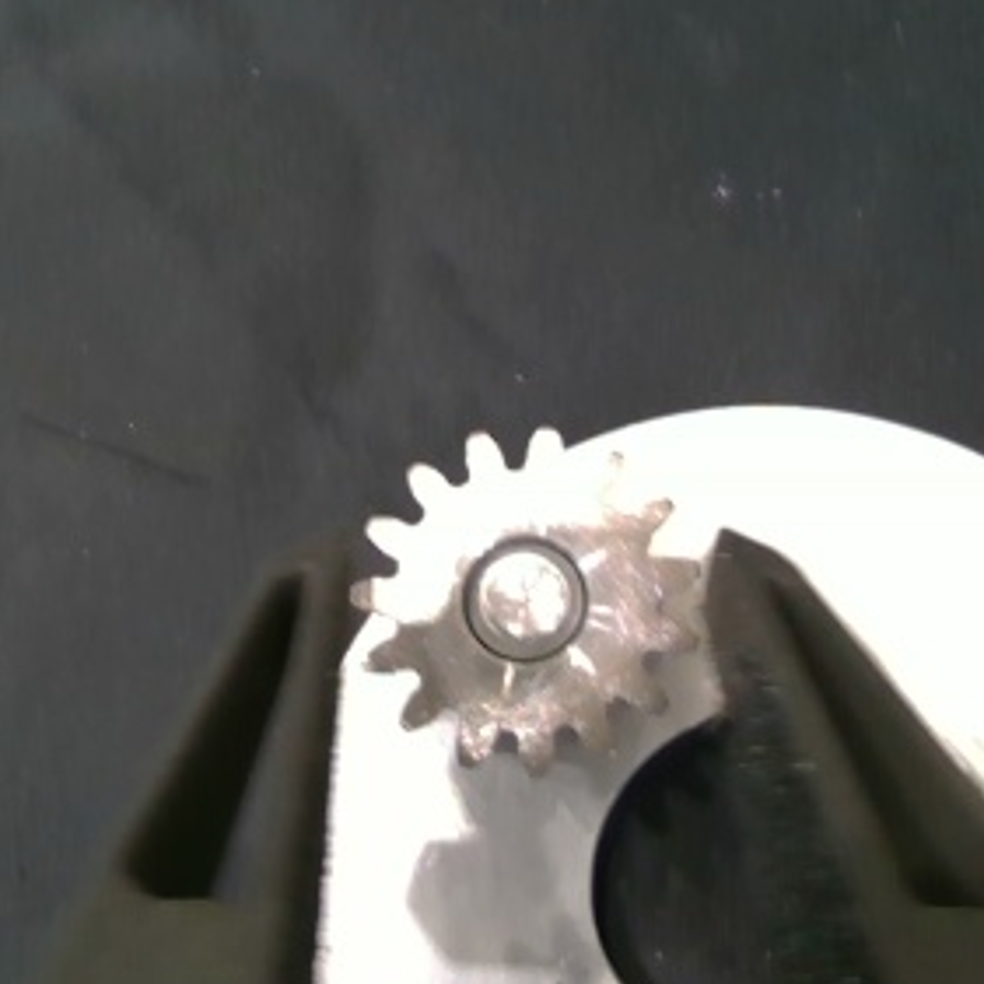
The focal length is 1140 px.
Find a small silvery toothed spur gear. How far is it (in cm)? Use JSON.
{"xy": [537, 600], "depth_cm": 12.3}
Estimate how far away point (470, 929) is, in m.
0.164
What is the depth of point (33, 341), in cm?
17.7
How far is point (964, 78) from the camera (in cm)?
17.3
